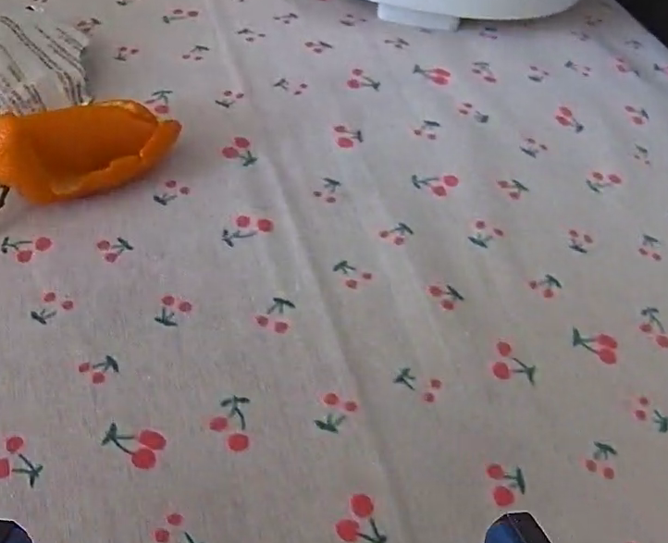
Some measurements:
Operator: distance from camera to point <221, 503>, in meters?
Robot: Close to 0.173 meters.
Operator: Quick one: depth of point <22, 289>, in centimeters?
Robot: Approximately 21.0 centimeters.
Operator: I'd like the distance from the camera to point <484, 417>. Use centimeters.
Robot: Close to 19.9 centimeters.
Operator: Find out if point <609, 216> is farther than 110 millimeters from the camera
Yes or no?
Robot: yes
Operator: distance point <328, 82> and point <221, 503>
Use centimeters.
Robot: I'd say 19.4 centimeters.
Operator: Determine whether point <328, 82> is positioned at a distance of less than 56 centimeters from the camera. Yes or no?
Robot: yes
